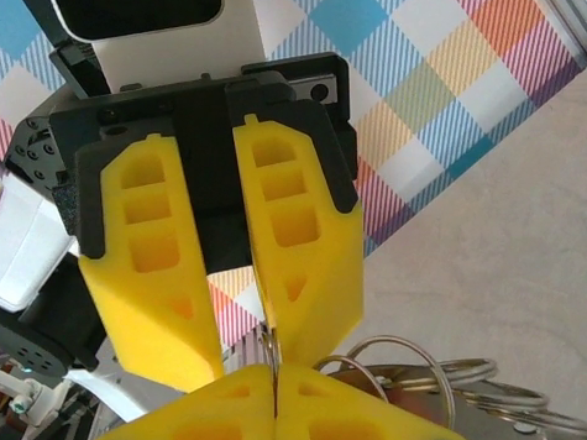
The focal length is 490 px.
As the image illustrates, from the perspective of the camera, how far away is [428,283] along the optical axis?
2.198ft

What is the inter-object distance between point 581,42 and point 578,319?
0.498 m

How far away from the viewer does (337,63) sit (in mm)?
162

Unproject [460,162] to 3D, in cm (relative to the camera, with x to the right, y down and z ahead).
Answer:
(28.5, -9.9, 84.6)

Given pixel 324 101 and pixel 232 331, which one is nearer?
pixel 324 101

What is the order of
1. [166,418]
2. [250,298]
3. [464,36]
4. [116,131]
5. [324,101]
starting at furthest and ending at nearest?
[250,298] → [464,36] → [324,101] → [116,131] → [166,418]

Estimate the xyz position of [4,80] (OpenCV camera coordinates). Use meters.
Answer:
(-0.433, -0.208, 0.695)

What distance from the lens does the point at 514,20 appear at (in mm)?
756

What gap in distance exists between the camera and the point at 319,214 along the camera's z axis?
0.363 feet

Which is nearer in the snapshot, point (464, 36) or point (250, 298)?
point (464, 36)

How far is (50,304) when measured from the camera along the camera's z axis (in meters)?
0.426

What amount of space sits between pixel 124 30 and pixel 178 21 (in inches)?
0.61

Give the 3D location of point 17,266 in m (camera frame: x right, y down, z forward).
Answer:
(-0.204, 0.034, 0.348)

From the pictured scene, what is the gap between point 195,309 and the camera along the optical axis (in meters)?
0.098

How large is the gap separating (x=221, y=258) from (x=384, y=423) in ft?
0.354

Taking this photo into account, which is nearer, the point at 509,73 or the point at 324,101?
the point at 324,101

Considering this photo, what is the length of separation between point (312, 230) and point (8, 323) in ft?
1.257

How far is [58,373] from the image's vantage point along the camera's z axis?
0.424 metres

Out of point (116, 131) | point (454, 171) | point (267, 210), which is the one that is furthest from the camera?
point (454, 171)

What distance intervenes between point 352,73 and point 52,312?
54.9 cm

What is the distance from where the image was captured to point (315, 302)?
99 mm

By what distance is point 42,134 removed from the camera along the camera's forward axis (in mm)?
235

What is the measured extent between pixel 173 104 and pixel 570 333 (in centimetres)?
47.7
